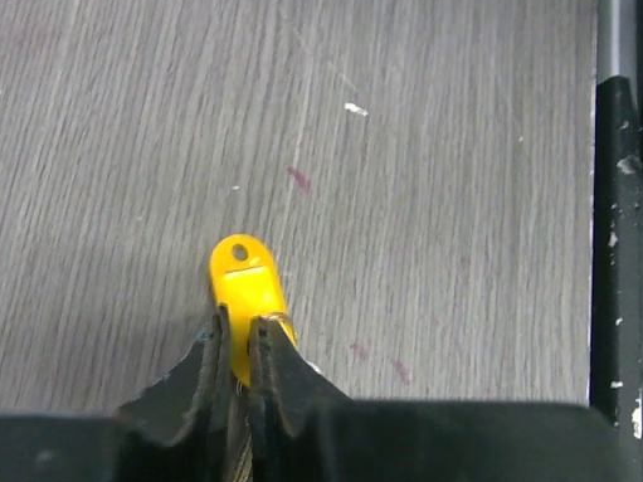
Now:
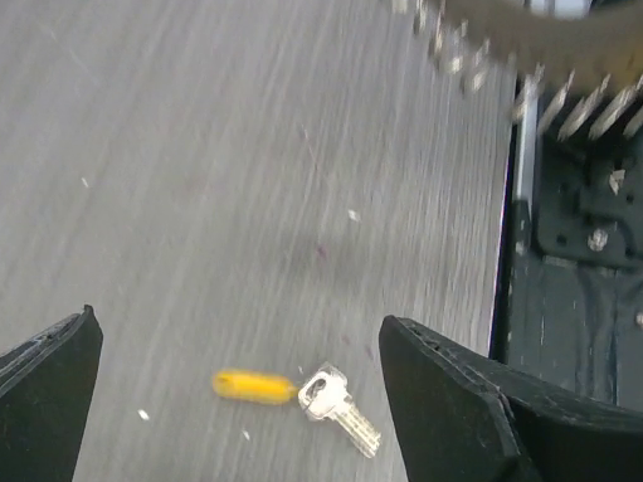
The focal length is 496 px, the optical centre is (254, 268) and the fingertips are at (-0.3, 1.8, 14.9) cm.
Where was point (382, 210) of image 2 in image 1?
[404, 96]
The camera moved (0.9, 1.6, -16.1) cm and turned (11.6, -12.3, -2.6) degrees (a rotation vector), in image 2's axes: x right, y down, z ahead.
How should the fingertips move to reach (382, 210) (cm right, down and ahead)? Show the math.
Same point in image 1: (404, 96)
Lens distortion: small
Corrected for the turn = (404, 96) rotated by (-11.6, 12.3, 2.6) degrees = (526, 202)
Parallax in x = 526 − 382 = 144 px
Pixels from centre = 526 − 254 = 272 px
Depth = (focal length × move right − pixels from centre × move ahead) ÷ parallax = (496 × 0.9 − 272 × (-16.1)) ÷ 144 = (446.4 − (-4379.2)) ÷ 144 = 4825.6 ÷ 144 = 33.5 cm
Right of the camera = (x − centre x) × depth ÷ focal length = (382 − 254) × 33.5 ÷ 496 = 8.6 cm
Down from the camera = (y − centre y) × depth ÷ focal length = (210 − 268) × 33.5 ÷ 496 = -3.9 cm
Offset = (right, down, depth) − fingertips = (8.6, -3.9, 33.5) − (-0.3, 1.8, 14.9) = (8.9, -5.7, 18.6) cm
Between the fingers? no
